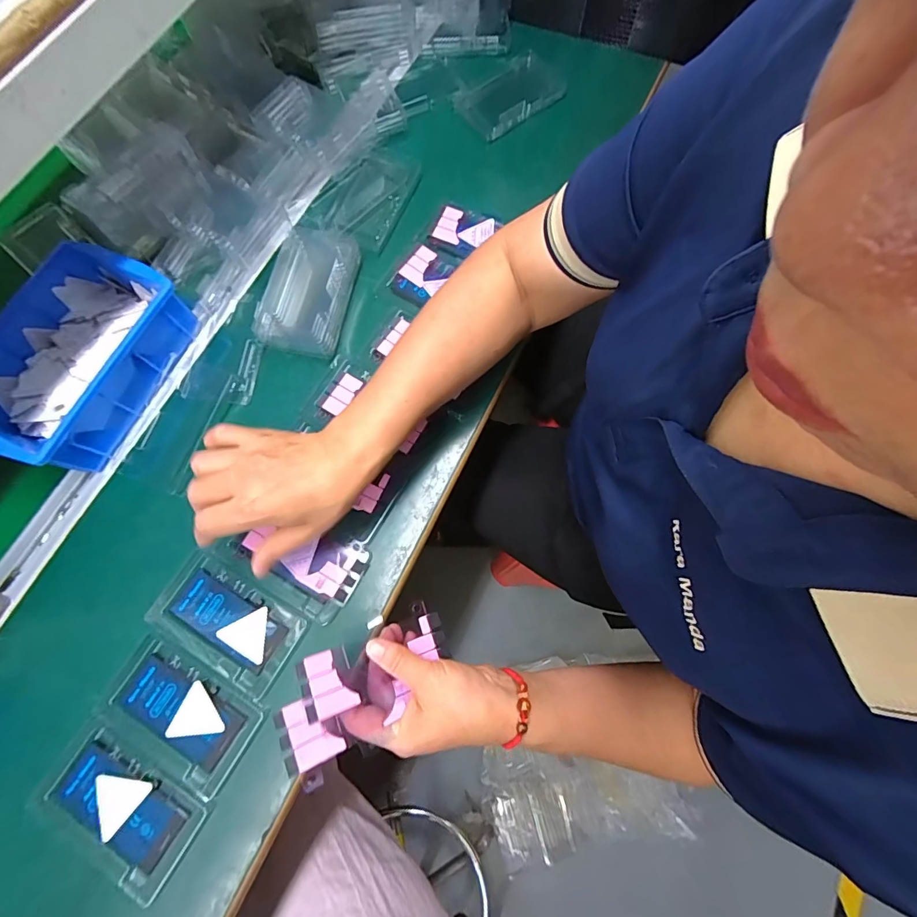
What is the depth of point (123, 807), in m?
0.340
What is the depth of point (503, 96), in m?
0.540
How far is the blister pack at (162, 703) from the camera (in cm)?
36.1
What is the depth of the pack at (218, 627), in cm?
38.1
